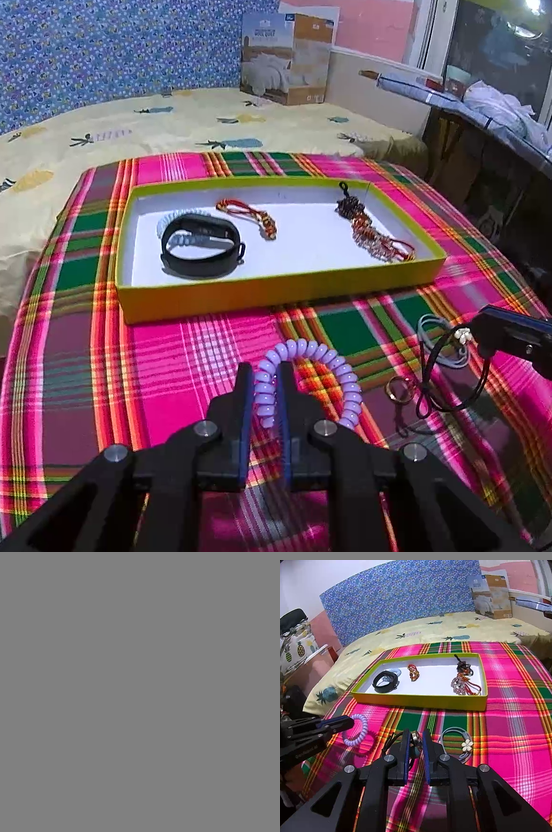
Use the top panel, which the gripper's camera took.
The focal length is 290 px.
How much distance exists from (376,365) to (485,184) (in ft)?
4.526

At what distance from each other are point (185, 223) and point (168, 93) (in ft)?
4.449

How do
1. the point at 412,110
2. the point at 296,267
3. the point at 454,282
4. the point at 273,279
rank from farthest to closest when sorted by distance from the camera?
1. the point at 412,110
2. the point at 454,282
3. the point at 296,267
4. the point at 273,279

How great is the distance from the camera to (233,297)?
0.621 feet

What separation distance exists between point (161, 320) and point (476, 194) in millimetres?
1478

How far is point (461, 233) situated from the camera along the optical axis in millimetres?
367

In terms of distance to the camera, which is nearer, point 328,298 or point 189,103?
point 328,298

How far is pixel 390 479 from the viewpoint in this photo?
60 mm

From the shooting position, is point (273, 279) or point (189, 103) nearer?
point (273, 279)

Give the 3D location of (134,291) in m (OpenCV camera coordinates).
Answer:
(-0.084, 0.009, 0.161)

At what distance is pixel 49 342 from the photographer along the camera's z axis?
152 millimetres

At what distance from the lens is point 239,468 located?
64mm

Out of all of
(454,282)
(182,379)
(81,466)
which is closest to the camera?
(81,466)

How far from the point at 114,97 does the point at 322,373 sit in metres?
1.448

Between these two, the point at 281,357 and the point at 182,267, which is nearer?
the point at 281,357

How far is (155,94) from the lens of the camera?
1.144 metres

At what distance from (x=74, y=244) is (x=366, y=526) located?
0.947 ft

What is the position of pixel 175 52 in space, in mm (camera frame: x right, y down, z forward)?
(-473, -1109, 1063)

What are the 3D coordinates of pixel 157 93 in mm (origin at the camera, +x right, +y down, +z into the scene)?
(-569, -918, 1158)

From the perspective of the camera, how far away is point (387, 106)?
3.953ft

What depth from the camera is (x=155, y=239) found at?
0.813 ft

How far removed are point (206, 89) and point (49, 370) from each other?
159.8cm

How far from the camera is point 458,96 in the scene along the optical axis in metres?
0.625
